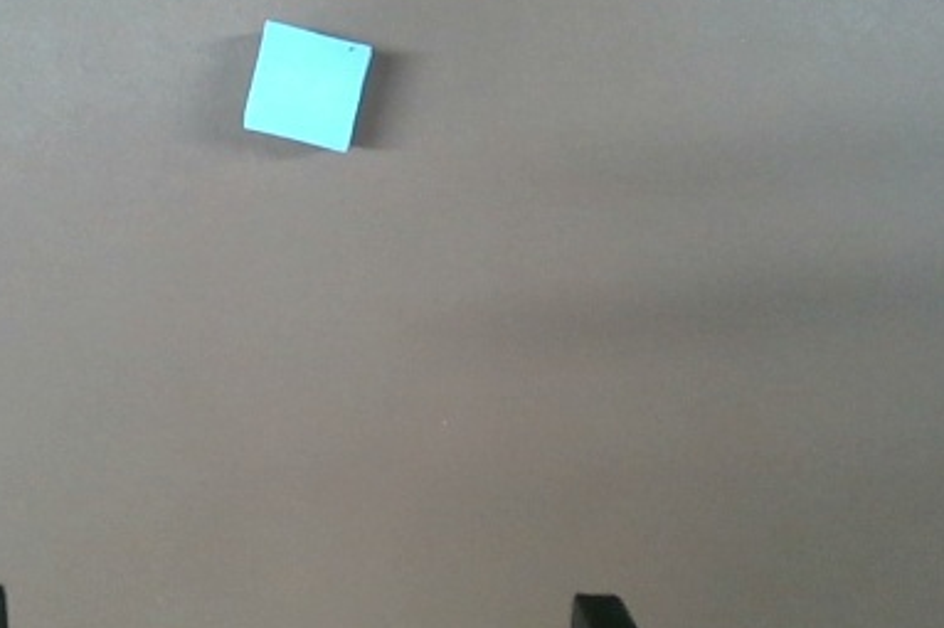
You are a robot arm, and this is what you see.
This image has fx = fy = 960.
**What width must the gripper clear to close on the blue block seen at <306, 87>? Say it as you would aloud.**
six centimetres

